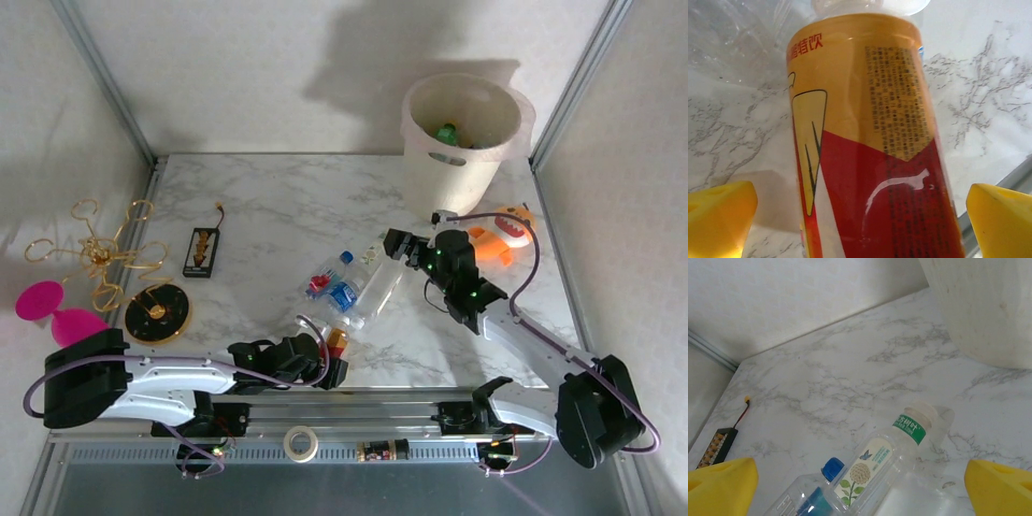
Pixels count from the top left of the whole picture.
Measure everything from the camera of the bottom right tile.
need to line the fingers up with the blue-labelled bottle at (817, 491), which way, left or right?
Left
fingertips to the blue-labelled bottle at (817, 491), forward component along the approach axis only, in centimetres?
11.8 cm
